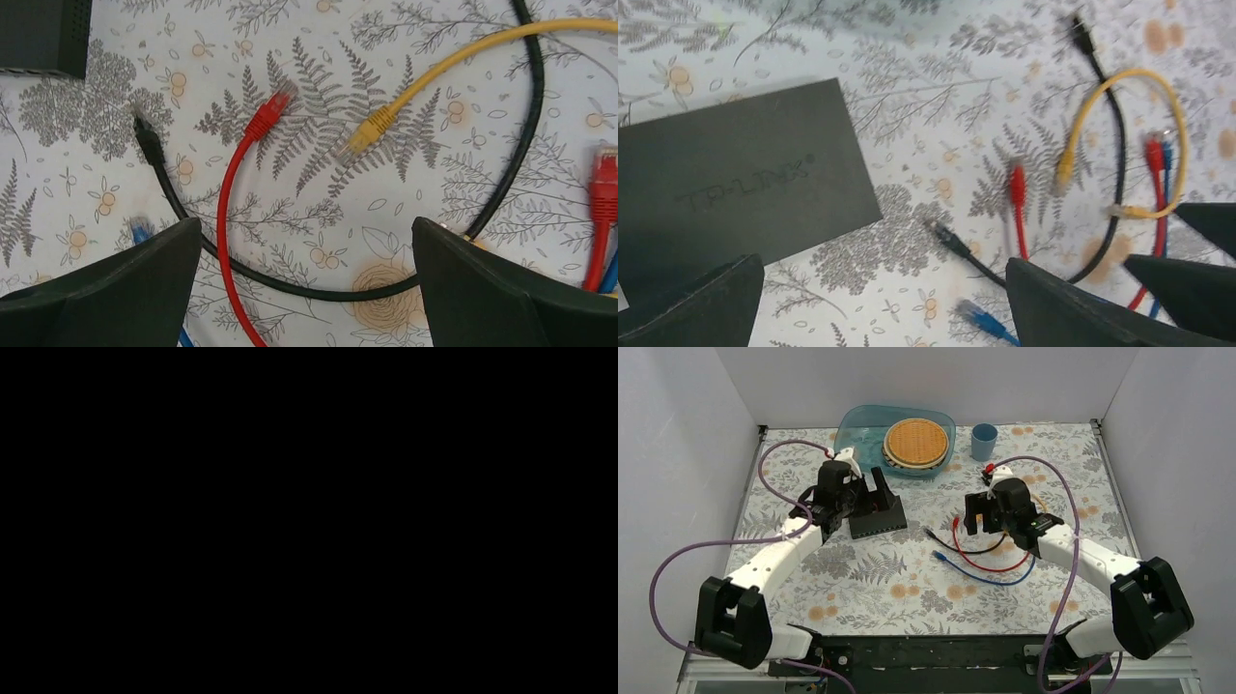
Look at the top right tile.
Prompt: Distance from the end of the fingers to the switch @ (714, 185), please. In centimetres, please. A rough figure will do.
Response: The gap is 14 cm.

